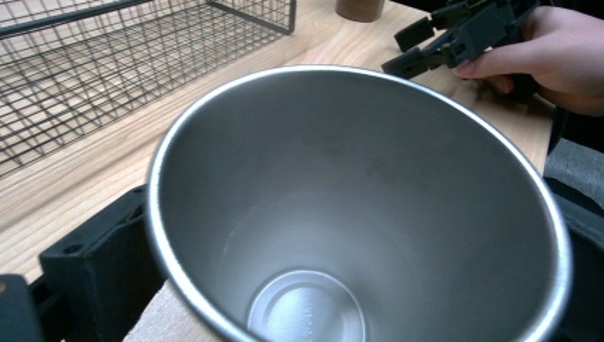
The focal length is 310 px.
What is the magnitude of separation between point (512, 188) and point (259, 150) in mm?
69

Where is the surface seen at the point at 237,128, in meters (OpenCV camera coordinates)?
(-0.018, -0.012, 0.087)

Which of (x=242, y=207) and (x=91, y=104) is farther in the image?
(x=91, y=104)

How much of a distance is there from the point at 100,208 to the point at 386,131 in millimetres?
173

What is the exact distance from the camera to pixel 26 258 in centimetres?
15.9

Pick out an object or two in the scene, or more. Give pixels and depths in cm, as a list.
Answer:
- empty cup [356, 214]: 12.3 cm

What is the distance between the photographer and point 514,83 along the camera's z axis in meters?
0.293

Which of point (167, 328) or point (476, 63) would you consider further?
point (476, 63)

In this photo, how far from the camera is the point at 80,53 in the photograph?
0.298m

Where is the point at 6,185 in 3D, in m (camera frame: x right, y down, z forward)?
(-0.181, 0.009, 0.188)

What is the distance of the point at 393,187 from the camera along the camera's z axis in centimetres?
10.9

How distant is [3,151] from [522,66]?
15.35 inches

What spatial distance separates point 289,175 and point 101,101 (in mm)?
218

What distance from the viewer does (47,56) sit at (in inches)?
11.35

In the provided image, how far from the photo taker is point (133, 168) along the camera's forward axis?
0.207 metres

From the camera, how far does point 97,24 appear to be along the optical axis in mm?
345

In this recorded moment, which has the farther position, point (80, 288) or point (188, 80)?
point (188, 80)

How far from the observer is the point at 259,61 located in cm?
32.2
